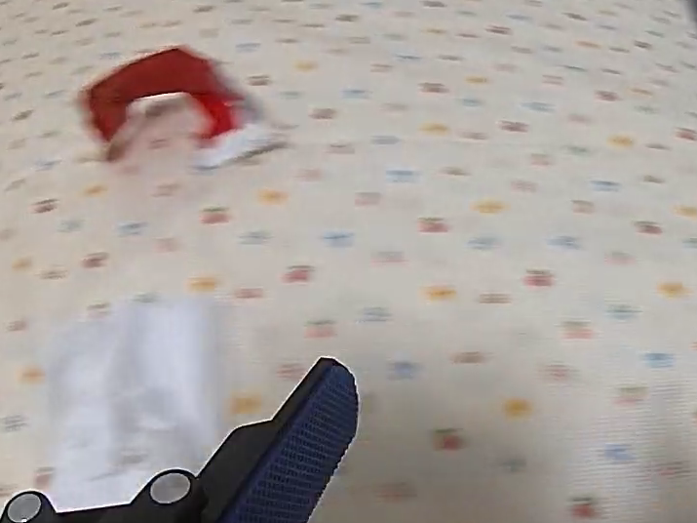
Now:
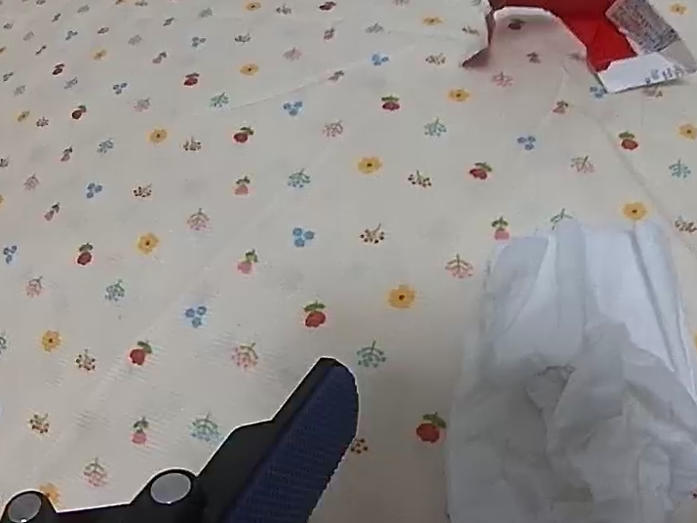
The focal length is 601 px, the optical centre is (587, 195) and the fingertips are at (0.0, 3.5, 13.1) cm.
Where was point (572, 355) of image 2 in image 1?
[106, 418]
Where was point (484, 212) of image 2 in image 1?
[89, 297]
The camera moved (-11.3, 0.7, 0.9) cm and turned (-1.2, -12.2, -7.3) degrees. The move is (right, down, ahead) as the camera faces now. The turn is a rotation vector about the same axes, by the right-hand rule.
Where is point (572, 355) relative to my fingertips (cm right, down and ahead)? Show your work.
Match in image 1: (106, 418)
Lens distortion: too large to triangulate
Estimated depth: about 14.1 cm
Right of the camera: about -0.4 cm
Down from the camera: about 3.9 cm
From the fingertips = (right, down, depth) - fingertips = (-0.4, 3.9, 14.1) - (0.0, 3.5, 13.1) = (-0.4, 0.4, 1.0) cm
Between the fingers? maybe
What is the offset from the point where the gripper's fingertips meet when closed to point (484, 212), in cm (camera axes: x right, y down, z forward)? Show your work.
Match in image 1: (89, 297)
Lens distortion: too large to triangulate
Estimated depth: about 18.5 cm
Right of the camera = (x - centre x) * depth / focal length = (484 - 587) * 18.5 / 601 = -3.2 cm
Down from the camera = (y - centre y) * depth / focal length = (212 - 195) * 18.5 / 601 = 0.5 cm
From the fingertips = (right, down, depth) - fingertips = (-3.2, 0.5, 18.5) - (0.0, 3.5, 13.1) = (-3.2, -3.0, 5.4) cm
Between the fingers? no
